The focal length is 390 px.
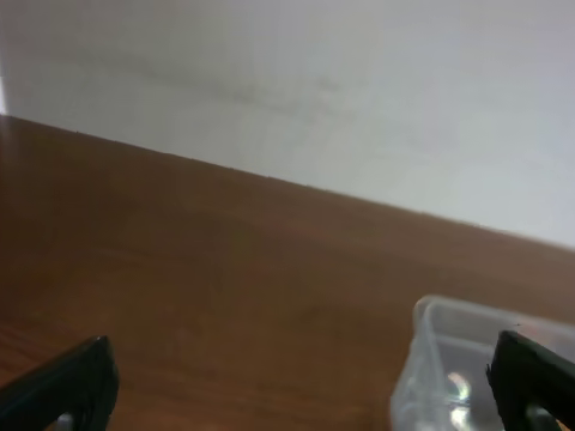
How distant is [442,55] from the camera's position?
1.731ft

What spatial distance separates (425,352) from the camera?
0.238 meters

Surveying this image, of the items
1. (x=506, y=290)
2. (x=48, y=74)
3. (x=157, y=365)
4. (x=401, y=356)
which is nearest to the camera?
(x=157, y=365)

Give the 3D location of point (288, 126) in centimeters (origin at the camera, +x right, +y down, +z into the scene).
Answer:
(0.2, -13.9, 60.8)

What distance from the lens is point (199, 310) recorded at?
367 millimetres

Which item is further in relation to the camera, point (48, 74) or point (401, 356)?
point (48, 74)

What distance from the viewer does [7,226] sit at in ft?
1.400

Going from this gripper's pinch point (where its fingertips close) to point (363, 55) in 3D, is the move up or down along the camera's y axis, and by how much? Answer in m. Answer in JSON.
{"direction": "up", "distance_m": 0.260}

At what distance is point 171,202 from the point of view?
52.5 centimetres

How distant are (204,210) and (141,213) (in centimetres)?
7.7

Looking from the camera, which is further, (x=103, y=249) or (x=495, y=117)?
(x=495, y=117)

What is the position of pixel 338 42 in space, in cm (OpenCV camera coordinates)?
(7.2, -24.3, 54.1)

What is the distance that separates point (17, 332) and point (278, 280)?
0.755 ft

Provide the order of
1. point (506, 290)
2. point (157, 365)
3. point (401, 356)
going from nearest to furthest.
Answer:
point (157, 365), point (401, 356), point (506, 290)

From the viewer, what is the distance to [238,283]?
0.409 m

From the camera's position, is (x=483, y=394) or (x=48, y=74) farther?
(x=48, y=74)

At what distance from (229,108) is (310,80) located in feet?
0.437

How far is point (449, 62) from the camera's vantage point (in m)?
0.530

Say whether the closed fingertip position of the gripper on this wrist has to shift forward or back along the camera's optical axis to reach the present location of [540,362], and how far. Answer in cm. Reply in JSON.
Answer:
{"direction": "back", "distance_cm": 2.1}

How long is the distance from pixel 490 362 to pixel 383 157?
0.374 meters

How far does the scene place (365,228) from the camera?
0.556 metres

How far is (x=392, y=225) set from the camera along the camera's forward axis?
577mm

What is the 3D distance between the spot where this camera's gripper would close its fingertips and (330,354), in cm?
26.7

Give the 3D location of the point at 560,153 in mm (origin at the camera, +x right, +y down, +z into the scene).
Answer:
(413, -94, 563)

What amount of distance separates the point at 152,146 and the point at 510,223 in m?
0.609

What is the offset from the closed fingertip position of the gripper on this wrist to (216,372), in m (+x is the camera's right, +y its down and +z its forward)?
(-0.060, 0.091, 0.215)

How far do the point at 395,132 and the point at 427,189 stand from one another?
0.362ft
